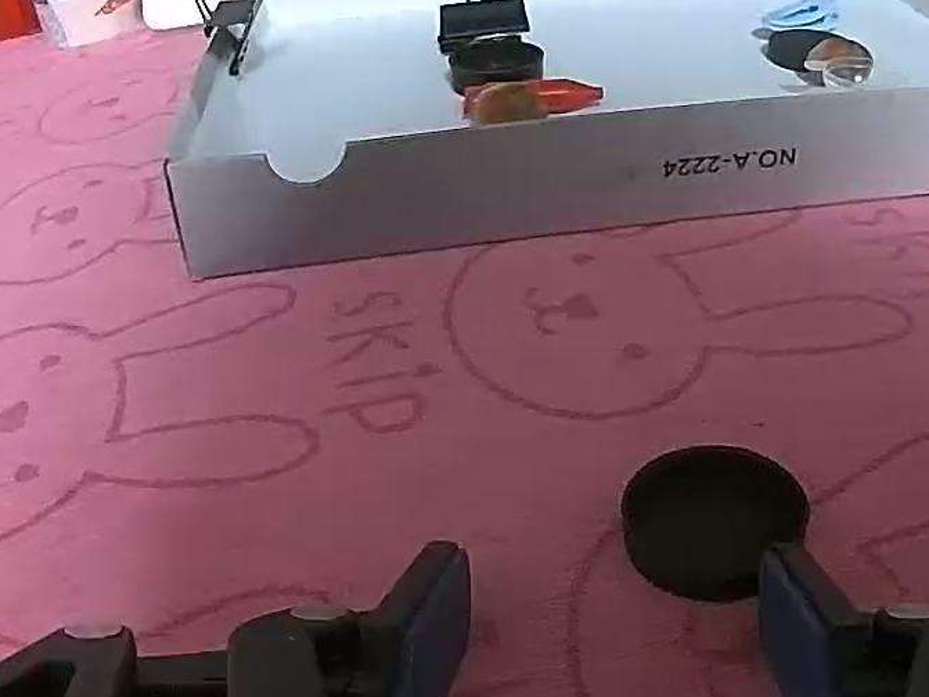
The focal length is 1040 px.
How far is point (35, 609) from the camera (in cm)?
16.8
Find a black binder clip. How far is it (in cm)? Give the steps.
Position in the image: (482, 33)
Edges: (437, 39), (524, 11)
Apparent size = √((524 - 437)² + (39 - 11)²) = 91 px
Physical size ≈ 3.6 cm
Distance from the camera = focal length · physical size / apparent size = 1040 · 3.6 / 91 = 41.1 cm
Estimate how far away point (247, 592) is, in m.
0.175
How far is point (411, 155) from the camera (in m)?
0.255
